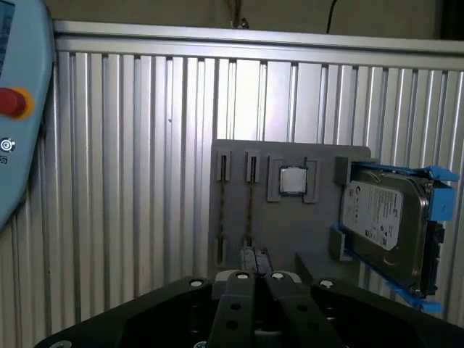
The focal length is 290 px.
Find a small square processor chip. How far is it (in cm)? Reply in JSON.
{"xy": [293, 180], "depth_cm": 35.7}
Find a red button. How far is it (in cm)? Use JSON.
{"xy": [14, 102], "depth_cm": 30.7}
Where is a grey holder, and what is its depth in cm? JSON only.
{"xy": [290, 232], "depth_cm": 37.5}
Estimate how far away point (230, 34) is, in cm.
35.2
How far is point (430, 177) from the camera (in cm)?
22.6
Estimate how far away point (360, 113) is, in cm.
36.9
